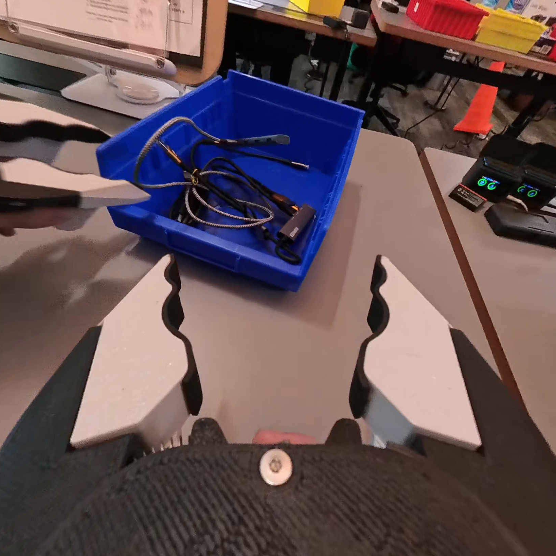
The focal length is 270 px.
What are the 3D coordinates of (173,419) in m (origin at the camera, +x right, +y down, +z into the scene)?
(-0.026, 0.036, 0.069)

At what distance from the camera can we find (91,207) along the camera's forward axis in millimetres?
227

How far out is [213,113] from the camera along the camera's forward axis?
1.273 feet

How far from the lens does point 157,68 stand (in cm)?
37.3

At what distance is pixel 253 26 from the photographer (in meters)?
1.390

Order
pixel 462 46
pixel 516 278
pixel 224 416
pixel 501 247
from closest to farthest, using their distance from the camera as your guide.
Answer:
pixel 224 416 → pixel 516 278 → pixel 501 247 → pixel 462 46

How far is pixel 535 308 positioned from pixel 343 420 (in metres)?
0.441

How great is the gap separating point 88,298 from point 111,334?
22.0 cm

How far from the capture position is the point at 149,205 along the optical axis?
31.3 cm

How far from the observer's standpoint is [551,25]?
1.507 metres

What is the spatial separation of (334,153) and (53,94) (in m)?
0.507

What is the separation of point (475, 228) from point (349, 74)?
3.463m

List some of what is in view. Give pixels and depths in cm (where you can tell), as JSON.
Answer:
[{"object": "cables", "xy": [228, 218]}, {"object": "bin", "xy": [225, 250], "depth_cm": 25.8}, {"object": "orange cone", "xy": [479, 105], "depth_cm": 257.1}, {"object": "adapter", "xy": [297, 223], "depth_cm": 33.3}]

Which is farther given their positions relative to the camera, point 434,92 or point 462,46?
point 434,92

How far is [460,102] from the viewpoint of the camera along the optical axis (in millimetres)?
3322

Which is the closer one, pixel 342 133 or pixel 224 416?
pixel 224 416

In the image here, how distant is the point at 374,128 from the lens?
94.10 inches

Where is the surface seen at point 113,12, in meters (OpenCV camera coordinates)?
(-0.218, -0.351, 0.357)
